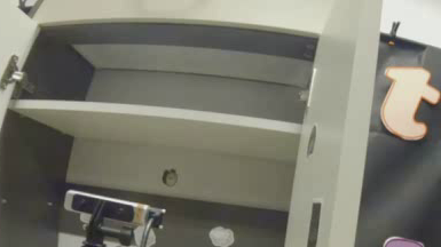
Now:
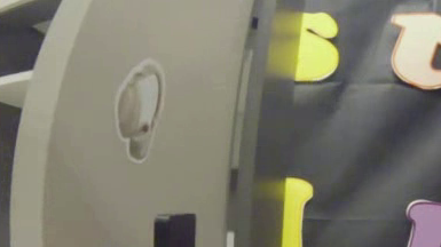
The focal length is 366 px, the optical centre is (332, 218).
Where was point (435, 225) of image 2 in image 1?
out of view
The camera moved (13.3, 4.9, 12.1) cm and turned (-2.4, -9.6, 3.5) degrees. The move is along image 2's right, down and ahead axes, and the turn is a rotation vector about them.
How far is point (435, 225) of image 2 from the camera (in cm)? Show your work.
In image 1: out of view, so can't triangulate
Depth by eye ≈ 87.9 cm
